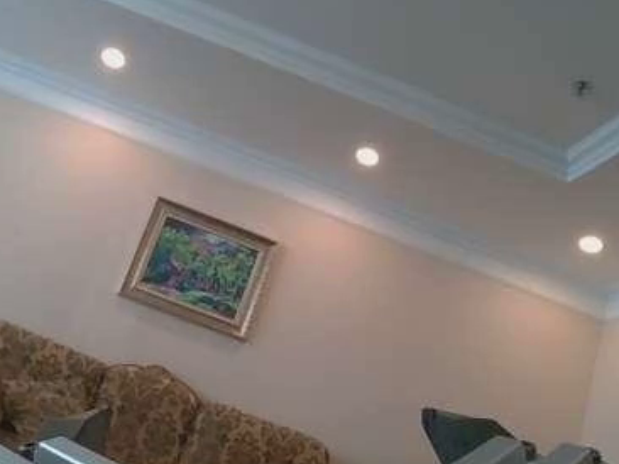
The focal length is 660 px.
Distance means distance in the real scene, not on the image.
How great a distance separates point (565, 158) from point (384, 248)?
46.21 inches

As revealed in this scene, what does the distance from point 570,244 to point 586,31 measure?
1.651 m

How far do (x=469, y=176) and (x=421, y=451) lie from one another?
59.20 inches

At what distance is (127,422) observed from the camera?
3142 millimetres

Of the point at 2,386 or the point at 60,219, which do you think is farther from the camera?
the point at 60,219

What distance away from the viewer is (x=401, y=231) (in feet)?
13.779

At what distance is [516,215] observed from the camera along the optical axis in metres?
3.900

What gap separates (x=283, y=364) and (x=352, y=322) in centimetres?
49.6

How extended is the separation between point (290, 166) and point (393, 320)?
3.684 ft

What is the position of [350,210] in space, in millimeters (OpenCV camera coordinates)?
(246, -126, 4153)

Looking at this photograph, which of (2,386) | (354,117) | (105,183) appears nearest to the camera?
(2,386)

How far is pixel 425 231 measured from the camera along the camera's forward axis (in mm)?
4220

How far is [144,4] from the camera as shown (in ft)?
10.196

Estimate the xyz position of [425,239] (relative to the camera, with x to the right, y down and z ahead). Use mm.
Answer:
(710, 52, 4223)

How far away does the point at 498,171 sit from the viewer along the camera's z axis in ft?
11.526

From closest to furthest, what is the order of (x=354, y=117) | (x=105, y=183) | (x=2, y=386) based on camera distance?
(x=2, y=386), (x=354, y=117), (x=105, y=183)

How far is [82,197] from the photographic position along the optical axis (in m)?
3.759

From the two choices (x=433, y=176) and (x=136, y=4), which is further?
(x=433, y=176)

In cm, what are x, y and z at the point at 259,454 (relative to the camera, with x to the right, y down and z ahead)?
(-25.1, 111.8, 325.5)

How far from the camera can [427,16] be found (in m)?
2.824

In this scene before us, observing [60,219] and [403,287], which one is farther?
[403,287]

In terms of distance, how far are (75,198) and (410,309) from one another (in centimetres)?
209.9

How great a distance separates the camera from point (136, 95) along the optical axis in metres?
3.873
